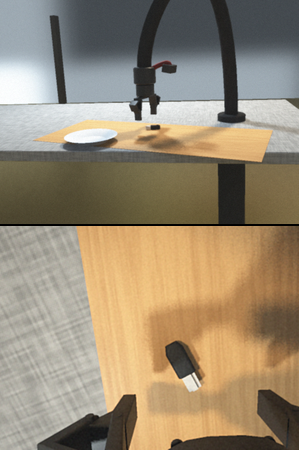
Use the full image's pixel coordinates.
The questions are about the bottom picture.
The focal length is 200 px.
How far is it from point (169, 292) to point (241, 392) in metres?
0.11

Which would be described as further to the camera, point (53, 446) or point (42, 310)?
point (42, 310)

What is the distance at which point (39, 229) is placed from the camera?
164 mm

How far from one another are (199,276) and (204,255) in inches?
0.65

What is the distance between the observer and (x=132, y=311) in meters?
0.17

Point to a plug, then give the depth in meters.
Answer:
(182, 365), 0.160 meters

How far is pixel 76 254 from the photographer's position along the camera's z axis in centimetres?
16.5

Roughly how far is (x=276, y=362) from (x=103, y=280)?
166 millimetres

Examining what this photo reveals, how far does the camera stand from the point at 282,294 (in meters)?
0.16

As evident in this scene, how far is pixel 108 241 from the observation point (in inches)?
6.33

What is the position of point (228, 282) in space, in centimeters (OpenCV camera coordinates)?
(6.6, -4.6, 15.9)

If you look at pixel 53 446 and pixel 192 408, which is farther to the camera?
pixel 192 408

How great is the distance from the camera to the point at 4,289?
0.17 m

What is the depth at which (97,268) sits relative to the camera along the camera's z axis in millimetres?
165

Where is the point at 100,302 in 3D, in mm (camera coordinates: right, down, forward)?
(-40, -30, 169)

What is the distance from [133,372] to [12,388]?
0.11 m

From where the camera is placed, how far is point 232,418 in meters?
0.18
